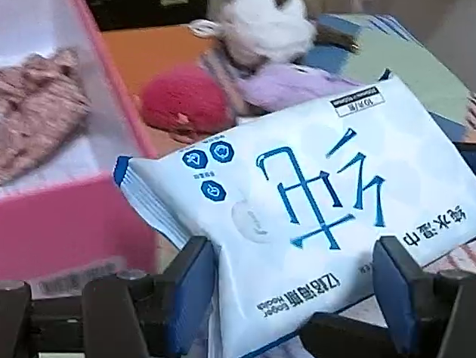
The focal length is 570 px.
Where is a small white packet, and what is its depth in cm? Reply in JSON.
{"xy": [294, 194], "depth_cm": 18.0}
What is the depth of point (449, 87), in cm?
53.4
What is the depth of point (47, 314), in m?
0.089
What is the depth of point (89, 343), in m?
0.078
